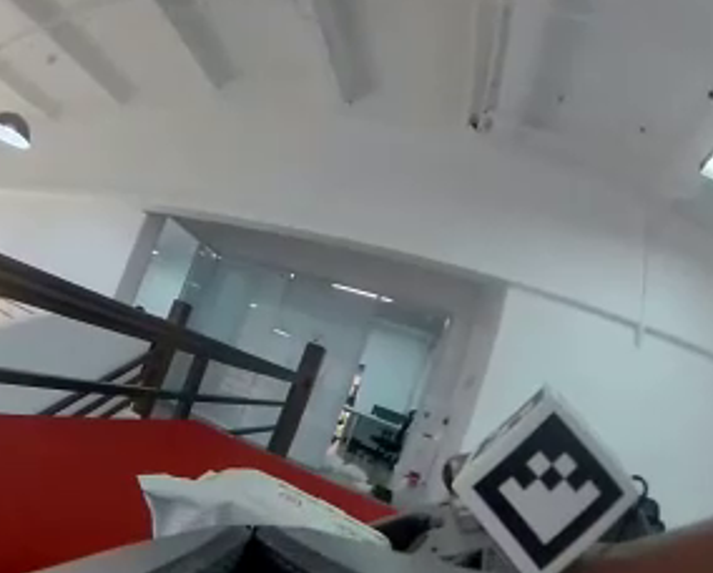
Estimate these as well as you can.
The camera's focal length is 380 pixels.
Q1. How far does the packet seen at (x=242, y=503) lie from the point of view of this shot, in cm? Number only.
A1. 21.4

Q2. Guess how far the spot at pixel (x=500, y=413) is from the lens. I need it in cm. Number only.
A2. 270.8

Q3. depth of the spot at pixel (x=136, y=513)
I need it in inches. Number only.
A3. 16.4

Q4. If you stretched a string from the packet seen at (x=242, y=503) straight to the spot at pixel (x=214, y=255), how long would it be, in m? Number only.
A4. 5.626

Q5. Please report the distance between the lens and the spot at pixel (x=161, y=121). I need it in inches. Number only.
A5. 162.3

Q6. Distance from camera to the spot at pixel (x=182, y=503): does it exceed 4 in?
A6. Yes

